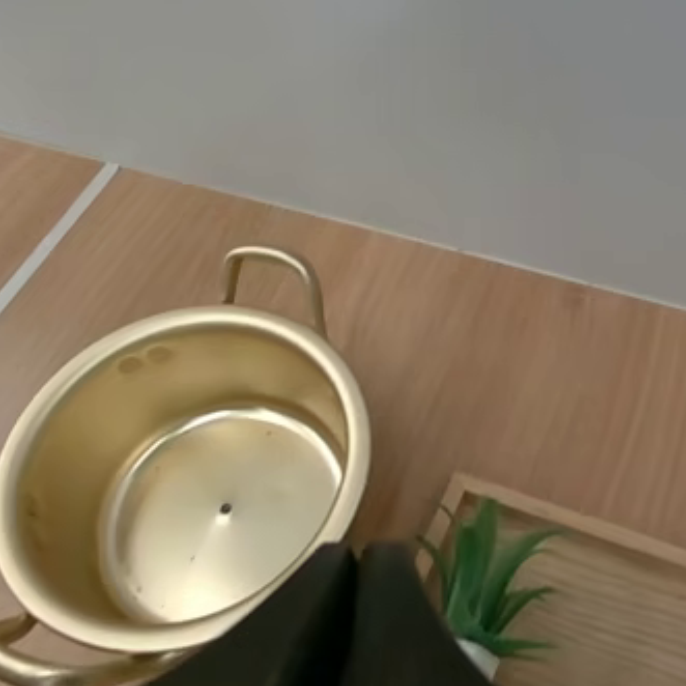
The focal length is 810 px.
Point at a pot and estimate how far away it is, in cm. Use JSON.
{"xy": [191, 454], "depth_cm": 42.4}
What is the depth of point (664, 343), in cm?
44.7
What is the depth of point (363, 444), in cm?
34.4
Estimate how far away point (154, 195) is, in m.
0.54
